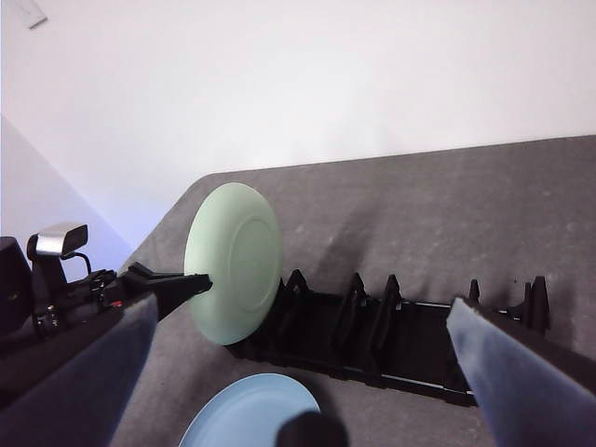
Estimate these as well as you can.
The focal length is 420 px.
green plate pixel: <234, 262>
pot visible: No
rack (x, y): <372, 336>
